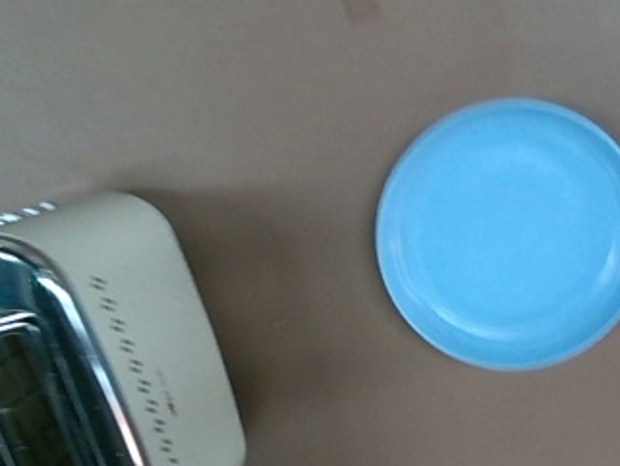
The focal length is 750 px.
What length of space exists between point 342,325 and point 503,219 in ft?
0.490

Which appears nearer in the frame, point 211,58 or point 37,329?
point 37,329

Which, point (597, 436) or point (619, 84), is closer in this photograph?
point (619, 84)

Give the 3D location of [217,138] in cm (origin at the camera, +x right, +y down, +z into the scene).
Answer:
(-6.6, -6.9, 57.3)

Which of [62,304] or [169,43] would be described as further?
[169,43]

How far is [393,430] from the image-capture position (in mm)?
597

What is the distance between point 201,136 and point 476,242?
21.7 cm

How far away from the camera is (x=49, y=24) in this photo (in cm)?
57.7

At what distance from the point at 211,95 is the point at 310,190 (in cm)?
9.7

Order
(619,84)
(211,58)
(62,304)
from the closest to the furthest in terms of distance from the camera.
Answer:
1. (62,304)
2. (619,84)
3. (211,58)

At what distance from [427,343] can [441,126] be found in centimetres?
16.9

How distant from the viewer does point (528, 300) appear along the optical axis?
0.550 meters

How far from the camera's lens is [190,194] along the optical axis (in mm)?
585

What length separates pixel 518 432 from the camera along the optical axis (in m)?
0.581

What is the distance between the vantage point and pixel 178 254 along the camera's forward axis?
568 millimetres

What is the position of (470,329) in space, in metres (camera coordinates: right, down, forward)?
(0.122, 0.074, 0.560)

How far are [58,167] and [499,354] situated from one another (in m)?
0.359

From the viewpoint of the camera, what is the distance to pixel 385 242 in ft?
1.798

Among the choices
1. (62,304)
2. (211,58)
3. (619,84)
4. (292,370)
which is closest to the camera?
(62,304)

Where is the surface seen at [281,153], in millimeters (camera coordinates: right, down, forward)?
(-19, -58, 568)

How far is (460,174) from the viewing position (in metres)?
0.540

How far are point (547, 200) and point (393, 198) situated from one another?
11.4 cm

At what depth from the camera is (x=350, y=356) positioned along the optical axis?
59.0 cm
